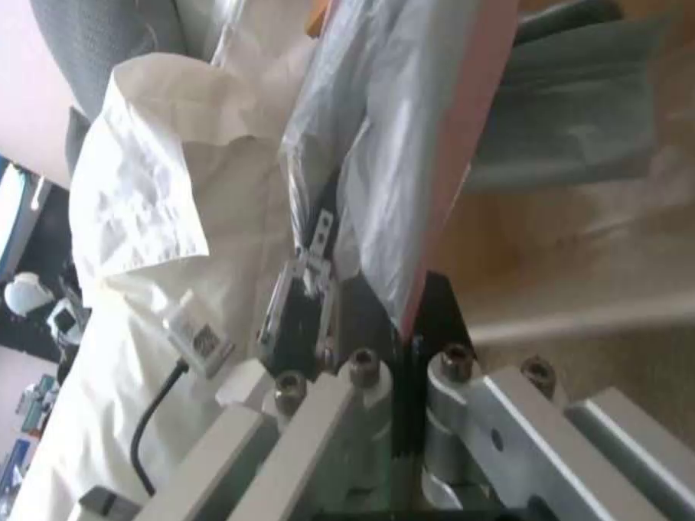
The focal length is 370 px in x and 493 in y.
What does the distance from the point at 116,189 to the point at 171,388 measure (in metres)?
0.13

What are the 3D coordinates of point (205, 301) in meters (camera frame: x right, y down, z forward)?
(-0.129, 0.028, 0.341)

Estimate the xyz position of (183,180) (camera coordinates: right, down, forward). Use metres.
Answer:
(-0.124, -0.045, 0.282)

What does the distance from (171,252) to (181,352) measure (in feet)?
0.22

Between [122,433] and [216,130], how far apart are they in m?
0.25

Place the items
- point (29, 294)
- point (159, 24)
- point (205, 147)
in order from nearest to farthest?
1. point (205, 147)
2. point (159, 24)
3. point (29, 294)

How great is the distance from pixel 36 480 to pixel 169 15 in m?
0.51

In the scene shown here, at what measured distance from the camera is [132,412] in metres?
0.31

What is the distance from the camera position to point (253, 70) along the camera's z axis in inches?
21.92

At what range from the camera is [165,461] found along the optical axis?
32.4cm

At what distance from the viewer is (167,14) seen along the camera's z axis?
0.58 meters

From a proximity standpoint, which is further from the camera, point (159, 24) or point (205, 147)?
point (159, 24)

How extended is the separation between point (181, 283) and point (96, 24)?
0.40m

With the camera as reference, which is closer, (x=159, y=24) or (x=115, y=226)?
(x=115, y=226)

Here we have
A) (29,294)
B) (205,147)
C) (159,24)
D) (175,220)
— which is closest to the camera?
(175,220)

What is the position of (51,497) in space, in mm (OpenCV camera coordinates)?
(-246, 148, 311)

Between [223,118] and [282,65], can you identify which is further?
[282,65]

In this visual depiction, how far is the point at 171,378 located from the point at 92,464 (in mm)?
85

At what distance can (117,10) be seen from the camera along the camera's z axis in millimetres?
537

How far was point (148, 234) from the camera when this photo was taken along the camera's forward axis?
301 mm

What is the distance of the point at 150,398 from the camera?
314 mm

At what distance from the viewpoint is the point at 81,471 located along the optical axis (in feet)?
1.02

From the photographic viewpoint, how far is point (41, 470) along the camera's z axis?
324mm
